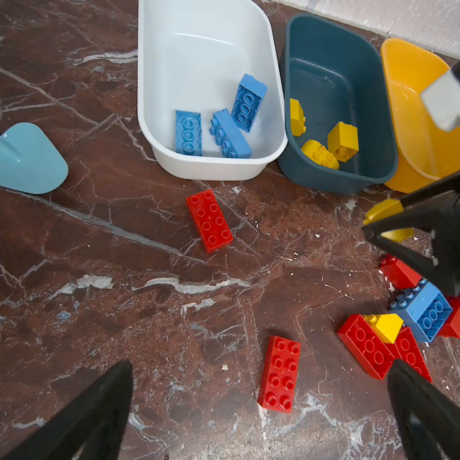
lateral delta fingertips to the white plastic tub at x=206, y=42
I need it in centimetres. It's 7.3 centimetres left.
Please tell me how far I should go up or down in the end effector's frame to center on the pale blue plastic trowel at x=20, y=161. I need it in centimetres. Go 2.6 centimetres up.
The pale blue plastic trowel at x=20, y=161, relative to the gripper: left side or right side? left
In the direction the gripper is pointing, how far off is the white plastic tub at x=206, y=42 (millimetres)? Still 397 millimetres.
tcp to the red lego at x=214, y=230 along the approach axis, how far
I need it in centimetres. Looks like 19.8 centimetres.
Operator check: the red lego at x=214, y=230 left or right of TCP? Left, judging by the image.
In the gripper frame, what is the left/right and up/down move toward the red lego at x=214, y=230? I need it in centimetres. It's 4.8 centimetres left and 4.4 centimetres down.
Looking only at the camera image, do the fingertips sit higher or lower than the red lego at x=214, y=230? The fingertips are lower in the camera image.
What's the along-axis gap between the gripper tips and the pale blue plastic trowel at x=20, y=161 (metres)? Something like 0.210 metres.
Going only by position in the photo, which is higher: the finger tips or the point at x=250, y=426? In the photo, the finger tips appear higher than the point at x=250, y=426.
